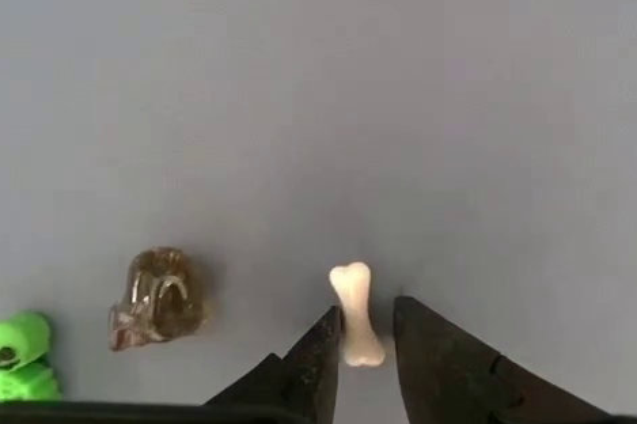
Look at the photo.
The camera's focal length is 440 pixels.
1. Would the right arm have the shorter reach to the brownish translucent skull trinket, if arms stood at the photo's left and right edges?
no
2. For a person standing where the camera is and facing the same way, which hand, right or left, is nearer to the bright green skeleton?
left
